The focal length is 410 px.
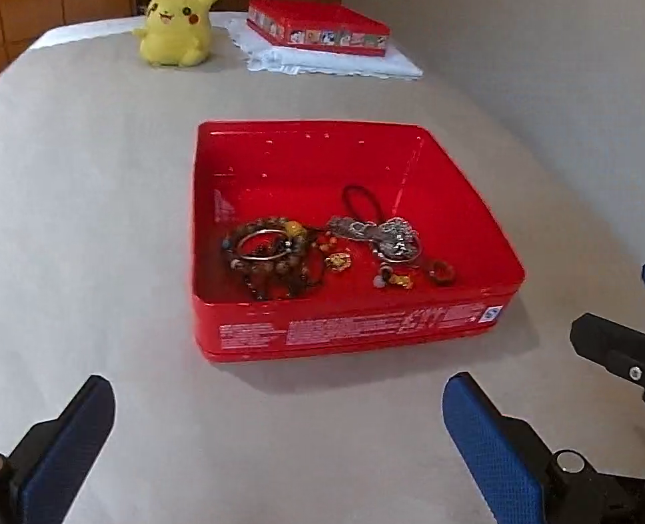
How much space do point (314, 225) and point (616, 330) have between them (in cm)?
29.9

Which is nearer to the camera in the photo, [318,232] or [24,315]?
[24,315]

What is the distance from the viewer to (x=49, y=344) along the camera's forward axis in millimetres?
253

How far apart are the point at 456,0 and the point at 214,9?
162.8 cm

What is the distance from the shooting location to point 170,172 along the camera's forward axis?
417mm

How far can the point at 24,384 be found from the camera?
8.88 inches

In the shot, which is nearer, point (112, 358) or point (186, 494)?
point (186, 494)

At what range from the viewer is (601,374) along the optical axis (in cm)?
31.7

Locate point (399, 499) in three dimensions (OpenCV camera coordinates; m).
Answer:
(0.053, 0.150, 0.227)

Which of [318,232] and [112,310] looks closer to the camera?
[112,310]

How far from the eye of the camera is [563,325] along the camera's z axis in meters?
0.354

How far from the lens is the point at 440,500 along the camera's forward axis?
22.8cm

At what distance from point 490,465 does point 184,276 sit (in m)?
0.287

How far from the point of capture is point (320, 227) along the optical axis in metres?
0.391

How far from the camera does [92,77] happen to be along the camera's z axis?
58.4 cm

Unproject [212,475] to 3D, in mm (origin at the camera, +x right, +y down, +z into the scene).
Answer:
(-64, 131, 219)

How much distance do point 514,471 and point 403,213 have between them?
0.377m

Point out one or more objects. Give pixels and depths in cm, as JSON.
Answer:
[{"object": "red tin", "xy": [349, 333], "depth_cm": 27.9}]
